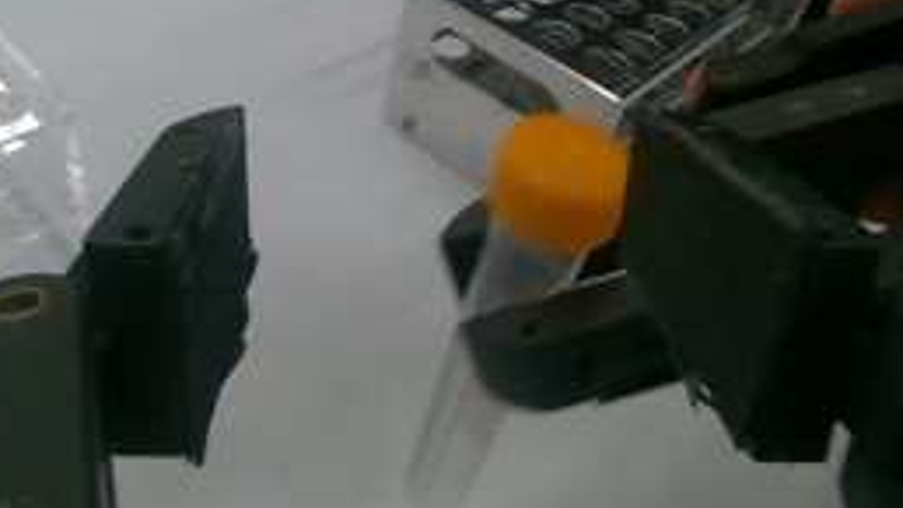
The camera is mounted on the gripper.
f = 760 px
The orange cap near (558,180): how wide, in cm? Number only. 2.0
